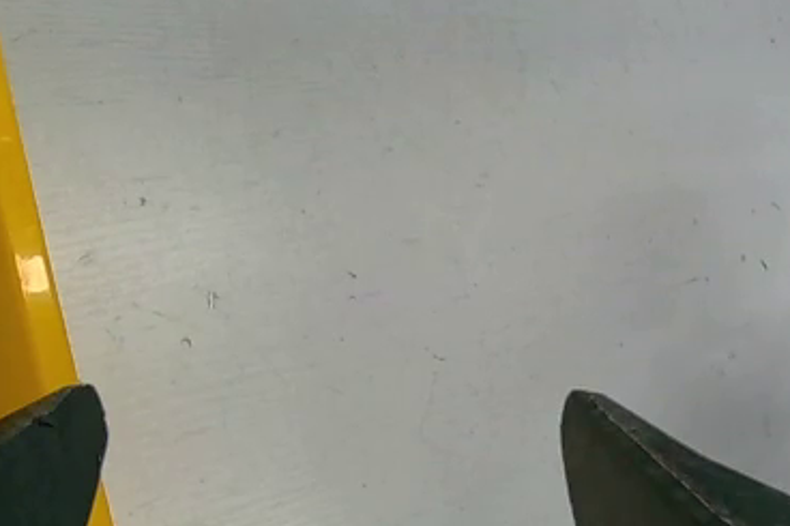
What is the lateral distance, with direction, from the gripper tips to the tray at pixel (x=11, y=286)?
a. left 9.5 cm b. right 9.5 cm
a
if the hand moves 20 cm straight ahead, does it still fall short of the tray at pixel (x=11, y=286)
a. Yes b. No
b
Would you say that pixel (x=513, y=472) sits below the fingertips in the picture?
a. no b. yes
b
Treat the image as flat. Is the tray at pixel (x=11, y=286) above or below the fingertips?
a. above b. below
a
